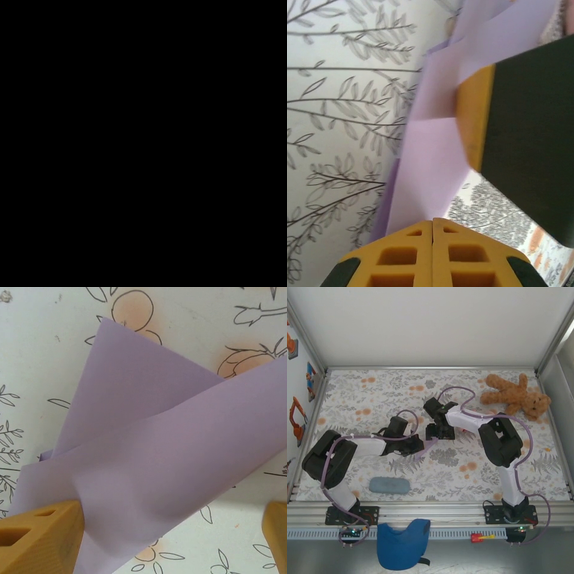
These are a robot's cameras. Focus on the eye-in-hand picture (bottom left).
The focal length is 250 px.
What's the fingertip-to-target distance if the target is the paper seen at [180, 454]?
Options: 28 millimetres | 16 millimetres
28 millimetres
